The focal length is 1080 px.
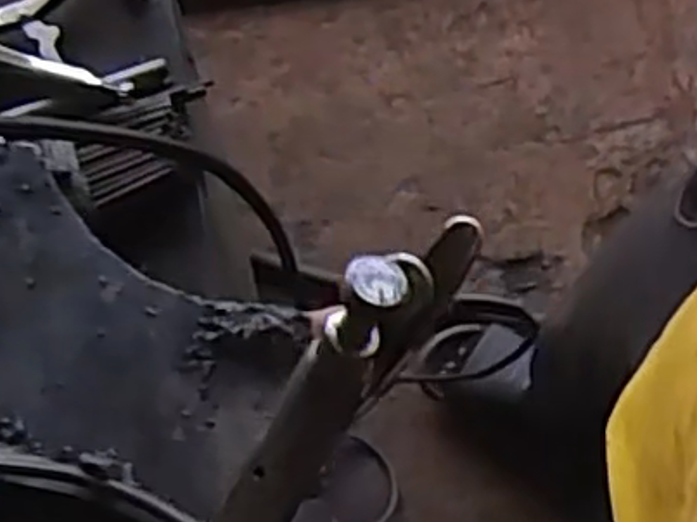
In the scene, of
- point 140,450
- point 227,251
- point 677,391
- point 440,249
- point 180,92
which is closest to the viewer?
point 440,249

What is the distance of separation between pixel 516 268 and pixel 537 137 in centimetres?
17.2

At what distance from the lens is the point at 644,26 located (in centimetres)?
135.8

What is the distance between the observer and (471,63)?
1376 millimetres

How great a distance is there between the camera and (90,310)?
40.7 centimetres

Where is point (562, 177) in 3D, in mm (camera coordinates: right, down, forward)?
(264, -103, 1314)

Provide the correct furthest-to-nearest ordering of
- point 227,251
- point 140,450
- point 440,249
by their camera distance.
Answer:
1. point 227,251
2. point 140,450
3. point 440,249

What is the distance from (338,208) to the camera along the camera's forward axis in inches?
52.01

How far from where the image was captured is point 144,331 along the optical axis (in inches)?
15.77

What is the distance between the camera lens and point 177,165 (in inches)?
29.49

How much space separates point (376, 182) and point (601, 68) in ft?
1.060

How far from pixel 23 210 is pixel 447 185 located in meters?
0.929

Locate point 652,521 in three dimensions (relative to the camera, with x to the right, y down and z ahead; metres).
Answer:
(0.095, 0.081, 0.327)

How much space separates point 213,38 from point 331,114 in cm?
17.9

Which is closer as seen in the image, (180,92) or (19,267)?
(19,267)

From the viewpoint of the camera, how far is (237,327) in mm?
396

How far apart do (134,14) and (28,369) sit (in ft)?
1.474

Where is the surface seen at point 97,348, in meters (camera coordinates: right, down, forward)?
(-0.091, 0.032, 0.401)

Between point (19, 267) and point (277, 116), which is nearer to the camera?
point (19, 267)

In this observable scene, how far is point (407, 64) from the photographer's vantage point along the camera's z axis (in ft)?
4.517

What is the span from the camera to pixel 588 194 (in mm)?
1310

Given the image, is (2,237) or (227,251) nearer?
(2,237)

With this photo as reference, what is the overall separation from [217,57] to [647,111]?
1.780 ft
